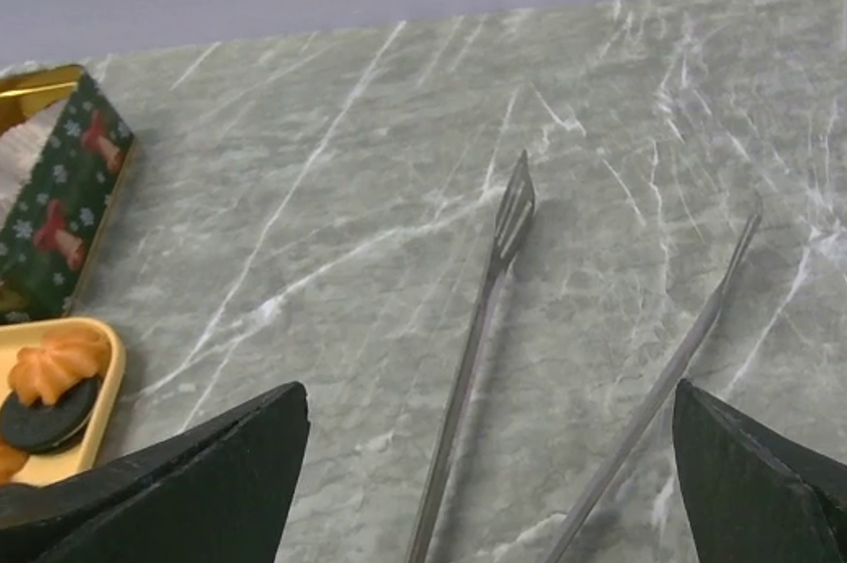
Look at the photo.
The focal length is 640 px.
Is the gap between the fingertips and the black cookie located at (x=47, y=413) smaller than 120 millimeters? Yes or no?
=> no
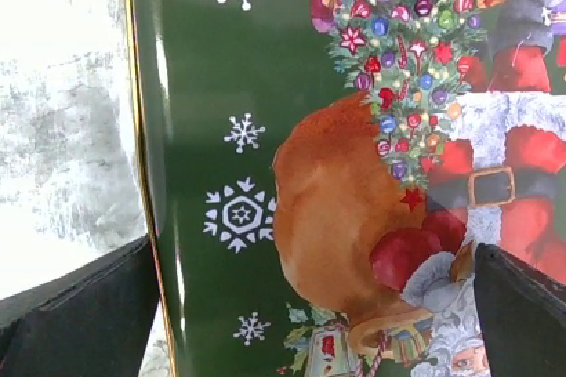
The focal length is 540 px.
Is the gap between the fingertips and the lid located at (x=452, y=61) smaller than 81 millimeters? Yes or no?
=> yes
